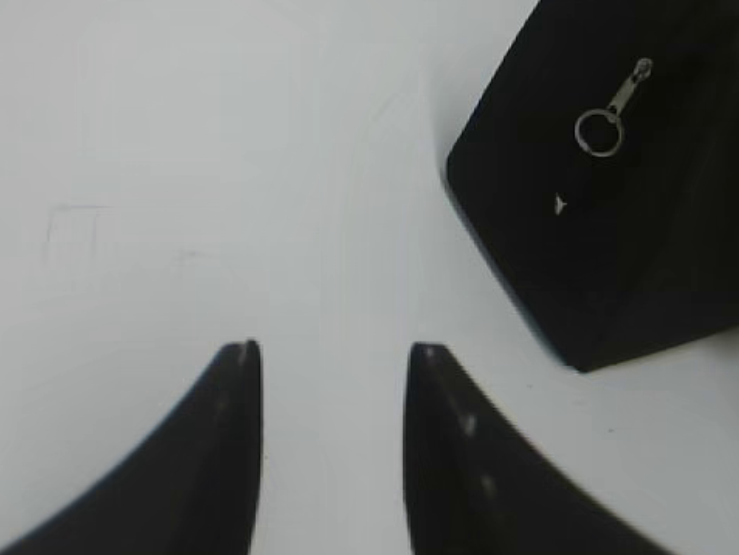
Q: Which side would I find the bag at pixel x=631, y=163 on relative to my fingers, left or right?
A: Right.
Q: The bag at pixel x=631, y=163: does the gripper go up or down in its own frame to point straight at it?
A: Down.
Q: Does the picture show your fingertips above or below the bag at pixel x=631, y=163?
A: Below.
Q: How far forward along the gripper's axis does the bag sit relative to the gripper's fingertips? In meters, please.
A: 0.202 m.
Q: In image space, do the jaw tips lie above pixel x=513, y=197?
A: No.
